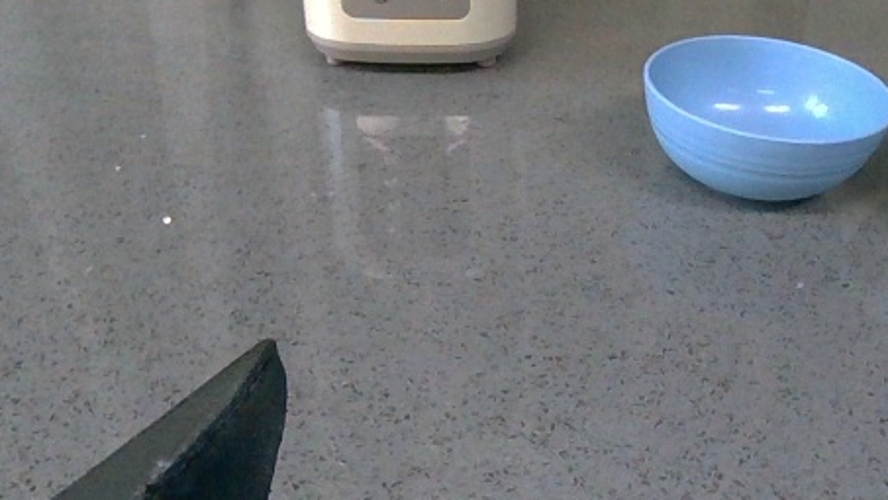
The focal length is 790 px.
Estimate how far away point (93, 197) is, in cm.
41.0
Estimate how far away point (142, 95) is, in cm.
51.6
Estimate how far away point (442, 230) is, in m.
0.40
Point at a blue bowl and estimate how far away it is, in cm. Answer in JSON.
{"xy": [763, 116], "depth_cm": 48.7}
